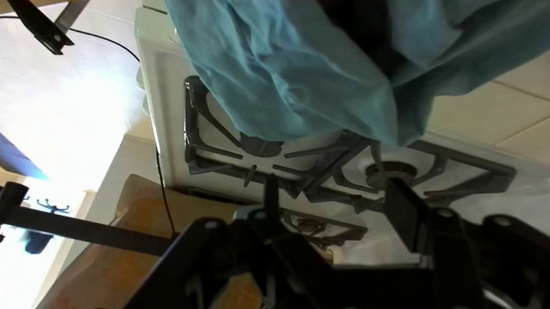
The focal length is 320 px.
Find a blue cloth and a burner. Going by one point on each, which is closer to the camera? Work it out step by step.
Blue cloth: at (304, 78), depth ≈ 19.9 cm
Burner: at (400, 170), depth ≈ 48.6 cm
Comparison: 19.9 < 48.6
Answer: blue cloth
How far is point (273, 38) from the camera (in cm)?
18.0
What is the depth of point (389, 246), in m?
0.744
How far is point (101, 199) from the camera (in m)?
2.228
